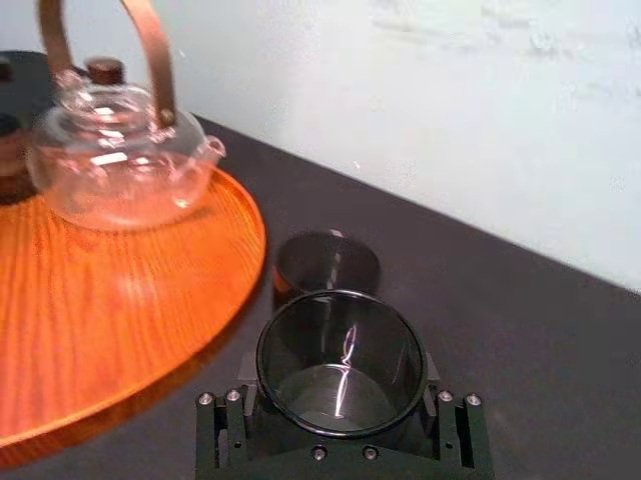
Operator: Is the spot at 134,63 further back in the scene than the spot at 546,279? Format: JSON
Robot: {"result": true}
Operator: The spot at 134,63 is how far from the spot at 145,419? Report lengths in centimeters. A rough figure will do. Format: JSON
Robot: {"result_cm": 57}
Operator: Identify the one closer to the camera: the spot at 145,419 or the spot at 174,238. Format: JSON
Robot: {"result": "spot at 145,419"}
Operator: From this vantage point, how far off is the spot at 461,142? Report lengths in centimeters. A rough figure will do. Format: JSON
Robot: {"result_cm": 38}
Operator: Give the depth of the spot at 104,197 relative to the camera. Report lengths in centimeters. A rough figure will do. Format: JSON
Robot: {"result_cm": 30}
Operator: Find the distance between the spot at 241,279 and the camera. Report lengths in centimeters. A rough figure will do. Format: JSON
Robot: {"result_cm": 30}
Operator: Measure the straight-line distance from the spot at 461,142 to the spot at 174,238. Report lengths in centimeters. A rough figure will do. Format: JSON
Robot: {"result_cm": 28}
